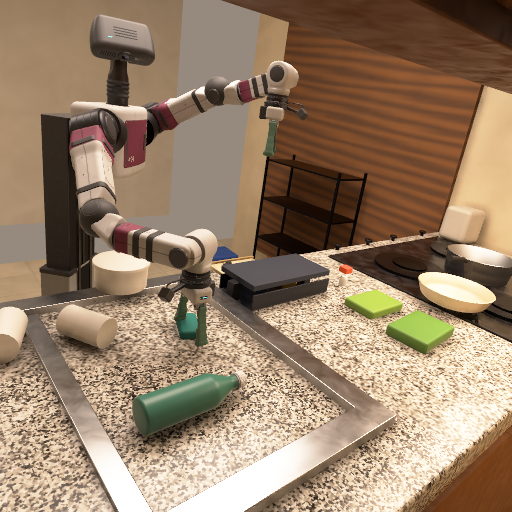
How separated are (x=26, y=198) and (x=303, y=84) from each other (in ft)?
9.748

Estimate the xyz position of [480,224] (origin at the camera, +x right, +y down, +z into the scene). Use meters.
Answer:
(1.197, -0.168, 2.228)

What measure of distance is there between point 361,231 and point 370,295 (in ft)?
5.181

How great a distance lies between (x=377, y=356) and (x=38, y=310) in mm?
842

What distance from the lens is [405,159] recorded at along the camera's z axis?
2533 millimetres

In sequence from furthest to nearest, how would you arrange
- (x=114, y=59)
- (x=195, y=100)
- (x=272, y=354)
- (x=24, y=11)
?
1. (x=24, y=11)
2. (x=195, y=100)
3. (x=114, y=59)
4. (x=272, y=354)

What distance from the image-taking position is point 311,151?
10.184ft

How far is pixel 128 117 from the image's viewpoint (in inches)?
47.46

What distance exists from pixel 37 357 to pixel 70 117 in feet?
2.195

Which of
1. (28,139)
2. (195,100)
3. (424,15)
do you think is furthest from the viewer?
(28,139)

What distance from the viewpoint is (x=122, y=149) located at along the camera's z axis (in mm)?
1213

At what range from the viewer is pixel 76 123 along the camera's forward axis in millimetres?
1042

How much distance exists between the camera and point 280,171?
3.384 metres

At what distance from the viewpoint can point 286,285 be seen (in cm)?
132.5

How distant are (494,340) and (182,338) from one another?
902 mm

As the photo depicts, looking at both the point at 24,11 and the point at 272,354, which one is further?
the point at 24,11

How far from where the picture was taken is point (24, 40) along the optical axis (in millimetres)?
3750

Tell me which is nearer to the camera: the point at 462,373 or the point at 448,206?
the point at 462,373

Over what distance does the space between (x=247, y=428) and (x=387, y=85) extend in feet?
7.903

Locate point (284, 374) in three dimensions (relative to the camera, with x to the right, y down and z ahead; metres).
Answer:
(0.063, 0.263, 0.926)

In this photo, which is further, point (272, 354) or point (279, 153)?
point (279, 153)

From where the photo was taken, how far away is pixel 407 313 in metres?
1.314

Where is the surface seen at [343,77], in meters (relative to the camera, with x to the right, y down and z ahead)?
(0.588, -1.200, 2.809)
